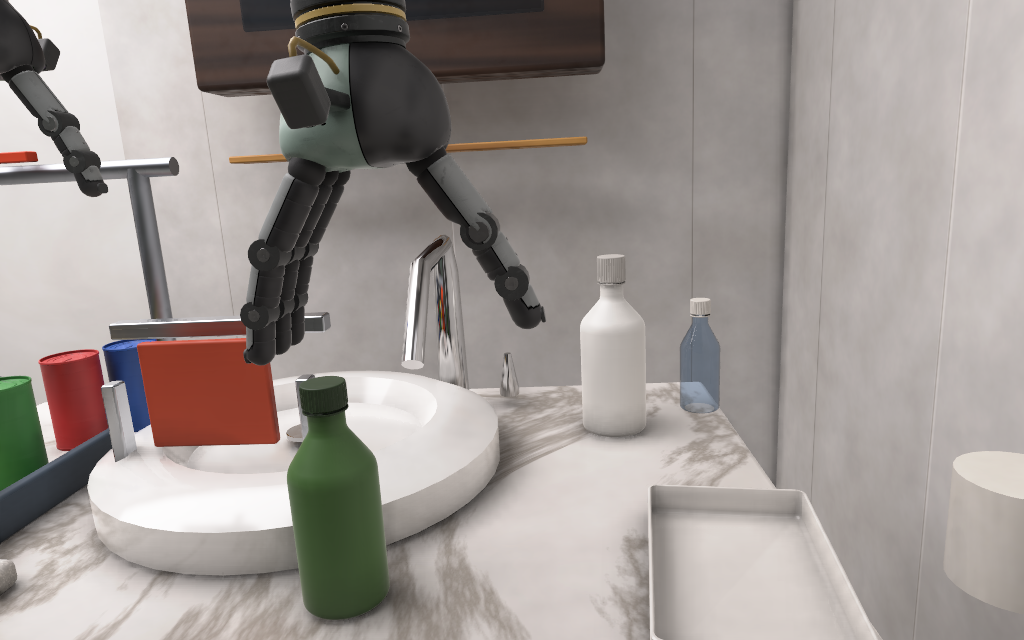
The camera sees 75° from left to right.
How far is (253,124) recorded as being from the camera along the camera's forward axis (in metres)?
1.669

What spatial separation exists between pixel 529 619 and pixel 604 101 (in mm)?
1354

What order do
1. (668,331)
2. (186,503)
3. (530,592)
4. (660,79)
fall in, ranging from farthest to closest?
(668,331)
(660,79)
(186,503)
(530,592)

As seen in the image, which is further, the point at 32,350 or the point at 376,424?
the point at 32,350

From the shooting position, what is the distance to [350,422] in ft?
2.727

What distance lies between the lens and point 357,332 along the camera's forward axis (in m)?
1.771

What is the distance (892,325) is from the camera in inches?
44.85

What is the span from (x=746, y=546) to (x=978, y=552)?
0.771 ft

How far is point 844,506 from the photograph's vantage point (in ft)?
4.472

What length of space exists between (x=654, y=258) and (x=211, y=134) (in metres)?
1.154

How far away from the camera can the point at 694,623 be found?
481 millimetres

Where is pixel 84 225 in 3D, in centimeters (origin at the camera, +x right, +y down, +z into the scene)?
(-111.7, -24.7, 175.1)

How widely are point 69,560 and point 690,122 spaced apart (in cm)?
147.2

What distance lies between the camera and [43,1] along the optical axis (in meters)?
1.633

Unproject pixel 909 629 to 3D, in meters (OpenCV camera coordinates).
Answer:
(0.665, 0.518, 1.121)

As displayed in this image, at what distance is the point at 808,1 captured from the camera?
4.754 feet

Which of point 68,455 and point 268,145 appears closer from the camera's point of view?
point 68,455

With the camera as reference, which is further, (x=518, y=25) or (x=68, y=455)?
(x=518, y=25)

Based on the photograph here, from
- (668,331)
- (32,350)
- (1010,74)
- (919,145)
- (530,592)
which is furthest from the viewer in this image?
(32,350)

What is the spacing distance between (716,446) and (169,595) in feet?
1.890

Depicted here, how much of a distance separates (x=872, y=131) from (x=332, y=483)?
1132mm

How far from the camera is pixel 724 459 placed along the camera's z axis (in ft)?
2.456

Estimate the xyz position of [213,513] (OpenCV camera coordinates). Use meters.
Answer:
(-0.258, 0.167, 0.579)
